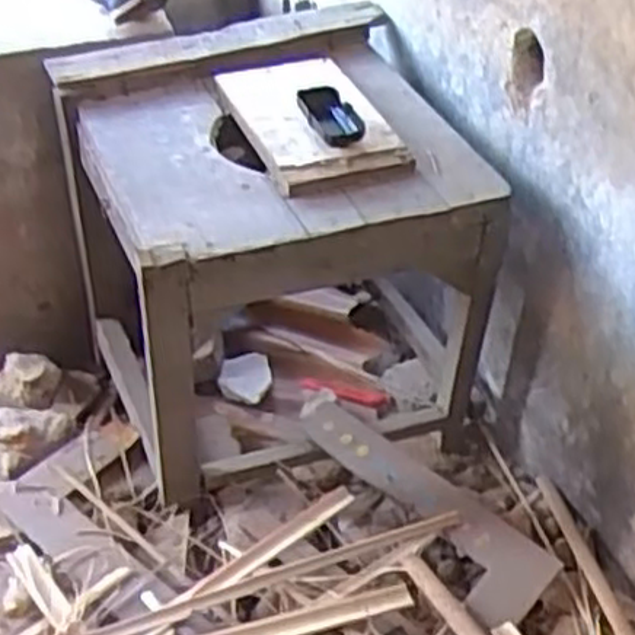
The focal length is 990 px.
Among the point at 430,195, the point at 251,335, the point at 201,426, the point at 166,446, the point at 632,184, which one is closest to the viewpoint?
the point at 632,184

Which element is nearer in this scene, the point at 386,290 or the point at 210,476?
the point at 210,476

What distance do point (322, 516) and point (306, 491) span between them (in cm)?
11.3

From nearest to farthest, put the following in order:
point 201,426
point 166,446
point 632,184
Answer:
point 632,184, point 166,446, point 201,426

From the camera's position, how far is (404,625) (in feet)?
3.631

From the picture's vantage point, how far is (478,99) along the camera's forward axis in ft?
3.944

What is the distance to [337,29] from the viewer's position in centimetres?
135.8

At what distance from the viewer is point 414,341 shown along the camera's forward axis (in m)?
1.481

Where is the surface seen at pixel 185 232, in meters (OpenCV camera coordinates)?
(-0.137, -0.089, 1.045)

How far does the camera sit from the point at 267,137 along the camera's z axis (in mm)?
1152

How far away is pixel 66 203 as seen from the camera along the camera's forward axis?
1307 mm

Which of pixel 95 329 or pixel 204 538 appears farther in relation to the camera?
pixel 95 329

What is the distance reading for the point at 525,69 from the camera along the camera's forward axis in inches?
43.93

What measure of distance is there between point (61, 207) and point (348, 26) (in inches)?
17.77

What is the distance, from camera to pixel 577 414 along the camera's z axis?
1.191 metres

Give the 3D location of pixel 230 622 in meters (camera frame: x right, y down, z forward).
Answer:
(-0.098, 0.344, 1.115)

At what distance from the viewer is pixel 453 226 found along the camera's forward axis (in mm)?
1071

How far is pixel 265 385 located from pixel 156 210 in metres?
0.444

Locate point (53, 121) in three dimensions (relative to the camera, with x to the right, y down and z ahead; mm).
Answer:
(-321, -238, 1230)

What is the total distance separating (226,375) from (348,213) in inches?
18.55

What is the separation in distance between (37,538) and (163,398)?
237 millimetres

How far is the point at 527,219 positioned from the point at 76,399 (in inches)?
27.03

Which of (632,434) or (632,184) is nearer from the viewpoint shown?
(632,184)
